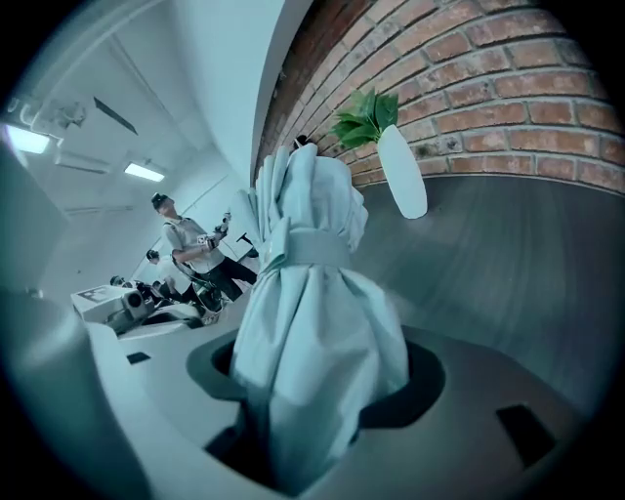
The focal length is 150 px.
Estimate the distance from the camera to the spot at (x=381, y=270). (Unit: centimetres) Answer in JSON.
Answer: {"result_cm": 26.4}
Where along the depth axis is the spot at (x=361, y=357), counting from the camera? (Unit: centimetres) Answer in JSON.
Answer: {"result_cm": 5.7}
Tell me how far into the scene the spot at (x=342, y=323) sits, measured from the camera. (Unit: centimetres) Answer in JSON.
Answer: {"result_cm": 6.9}
